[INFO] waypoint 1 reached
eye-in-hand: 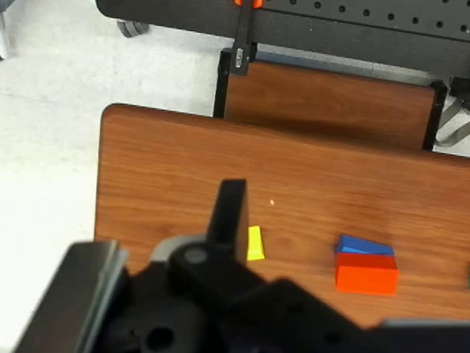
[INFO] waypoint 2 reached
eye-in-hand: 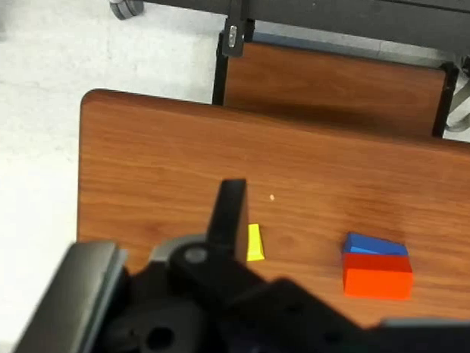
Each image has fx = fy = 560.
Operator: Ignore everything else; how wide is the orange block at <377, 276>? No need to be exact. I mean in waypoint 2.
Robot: The orange block at <377, 276>: about 0.04 metres.
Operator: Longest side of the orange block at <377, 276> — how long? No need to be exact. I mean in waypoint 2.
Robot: Probably 0.07 metres.
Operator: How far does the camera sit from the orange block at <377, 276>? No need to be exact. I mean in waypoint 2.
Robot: That's 0.52 metres.
